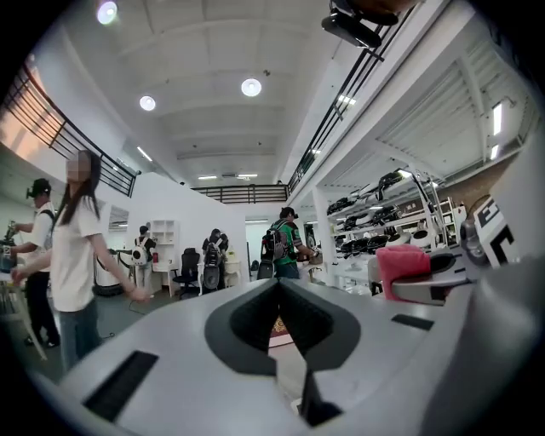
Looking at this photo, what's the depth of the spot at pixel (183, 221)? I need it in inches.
Roughly 116.8 in.
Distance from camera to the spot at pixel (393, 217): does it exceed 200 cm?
No.
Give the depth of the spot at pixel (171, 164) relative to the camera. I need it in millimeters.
Roughly 4627 mm.
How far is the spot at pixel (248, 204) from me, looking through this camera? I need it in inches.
Roughly 193.1 in.
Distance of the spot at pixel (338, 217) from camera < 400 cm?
Yes.
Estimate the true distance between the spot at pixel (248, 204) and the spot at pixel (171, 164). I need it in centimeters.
Roughly 408.8 cm.
